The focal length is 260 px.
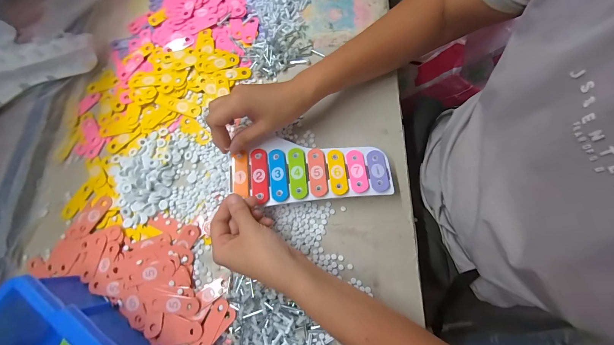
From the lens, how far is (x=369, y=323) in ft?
0.861

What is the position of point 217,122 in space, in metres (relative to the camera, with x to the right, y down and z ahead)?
(-0.112, -0.063, 0.325)

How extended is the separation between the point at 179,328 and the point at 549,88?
495mm

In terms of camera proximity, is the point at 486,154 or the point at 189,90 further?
the point at 189,90

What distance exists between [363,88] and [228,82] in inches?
9.03

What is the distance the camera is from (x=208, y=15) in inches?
19.47

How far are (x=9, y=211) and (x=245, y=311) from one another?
1.327 feet

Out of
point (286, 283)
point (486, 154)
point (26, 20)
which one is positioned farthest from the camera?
point (26, 20)

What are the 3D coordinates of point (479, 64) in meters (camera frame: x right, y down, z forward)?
(0.500, -0.314, 0.756)

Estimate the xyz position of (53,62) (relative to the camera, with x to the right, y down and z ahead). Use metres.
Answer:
(-0.441, -0.190, 0.454)

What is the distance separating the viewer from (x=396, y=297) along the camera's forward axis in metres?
0.340

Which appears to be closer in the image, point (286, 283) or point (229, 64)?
point (286, 283)

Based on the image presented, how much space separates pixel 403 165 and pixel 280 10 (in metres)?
0.361

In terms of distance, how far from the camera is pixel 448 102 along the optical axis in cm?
62.4

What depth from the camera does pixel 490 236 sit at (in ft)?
1.050

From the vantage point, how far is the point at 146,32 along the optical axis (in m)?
0.511

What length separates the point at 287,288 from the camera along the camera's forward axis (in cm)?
27.5

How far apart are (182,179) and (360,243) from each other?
29.7cm

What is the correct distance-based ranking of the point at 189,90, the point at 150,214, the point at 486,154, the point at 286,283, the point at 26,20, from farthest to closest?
the point at 26,20 > the point at 189,90 > the point at 150,214 > the point at 486,154 > the point at 286,283

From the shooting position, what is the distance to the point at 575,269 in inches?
8.88

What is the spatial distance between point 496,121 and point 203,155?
412mm

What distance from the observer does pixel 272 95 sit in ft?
1.108
